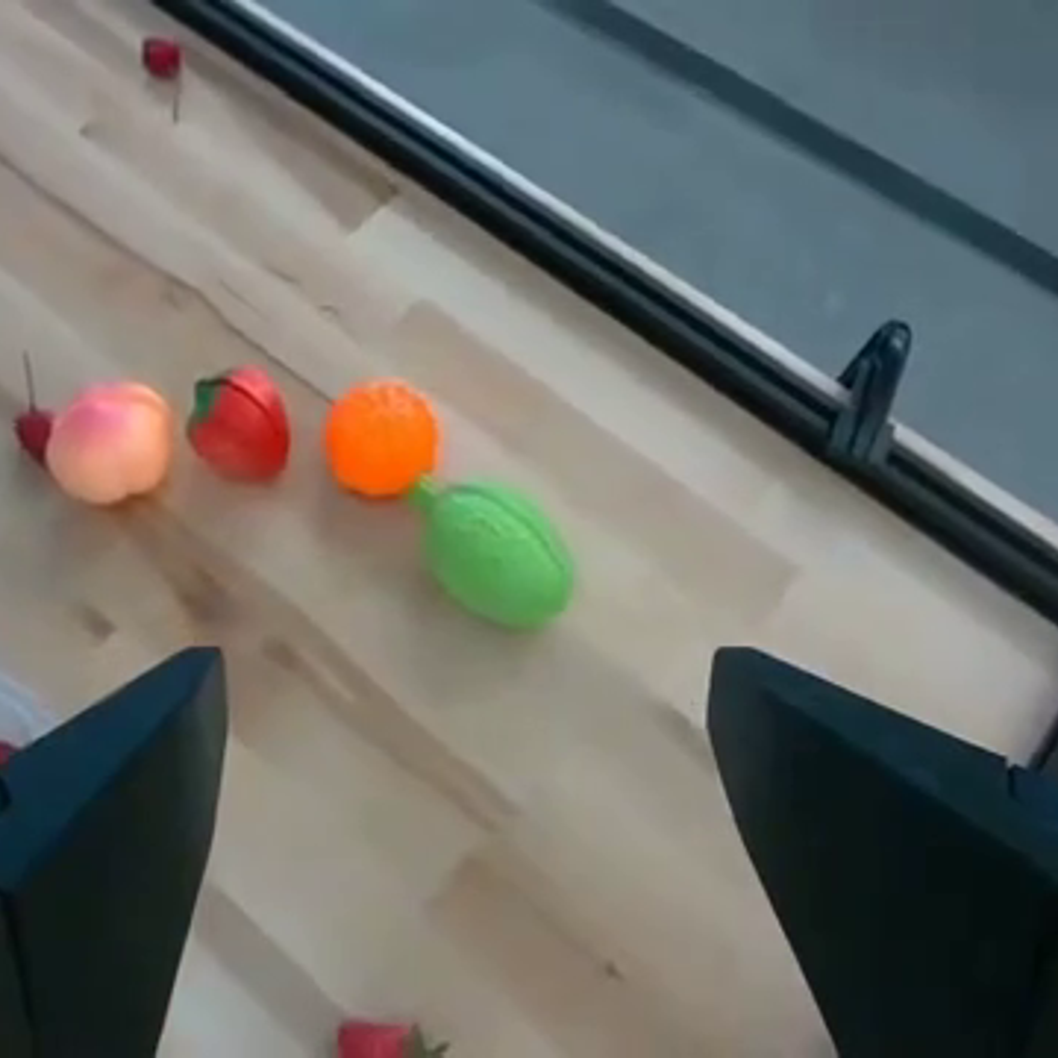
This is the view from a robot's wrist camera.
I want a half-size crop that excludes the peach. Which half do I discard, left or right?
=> Left.
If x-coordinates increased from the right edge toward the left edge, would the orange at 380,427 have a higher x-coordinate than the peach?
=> No.
